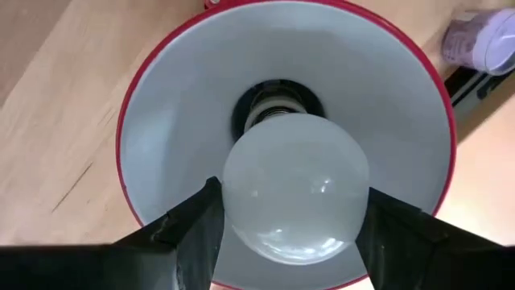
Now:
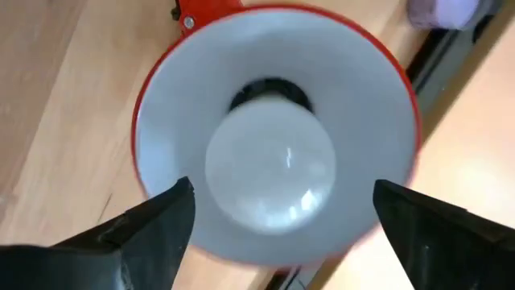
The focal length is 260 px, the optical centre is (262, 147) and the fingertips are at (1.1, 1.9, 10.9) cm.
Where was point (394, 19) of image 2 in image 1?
[427, 48]
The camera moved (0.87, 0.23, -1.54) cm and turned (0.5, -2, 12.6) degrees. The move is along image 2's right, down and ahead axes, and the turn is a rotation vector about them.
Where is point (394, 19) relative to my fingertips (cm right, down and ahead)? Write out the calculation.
In image 1: (427, 48)
Lens distortion: small
Without the rotation = (427, 48) rotated by (-0.5, 2, -12.6) degrees = (413, 13)
Parallax in x = 413 - 394 = 19 px
Pixels from centre = 413 - 262 = 151 px
Depth = (focal length * move right - pixels from centre * move ahead) / parallax = (260 * 0.87 - 151 * (-1.54)) / 19 = (226.2 - (-232.54)) / 19 = 458.74 / 19 = 24.1 cm
Right of the camera = (x - centre x) * depth / focal length = (394 - 262) * 24.1 / 260 = 12.2 cm
Down from the camera = (y - centre y) * depth / focal length = (19 - 147) * 24.1 / 260 = -11.9 cm
Offset = (right, down, depth) - fingertips = (12.2, -11.9, 24.1) - (1.1, 1.9, 10.9) = (11.1, -13.8, 13.2) cm
If I closed now, would that point be between the fingertips? no
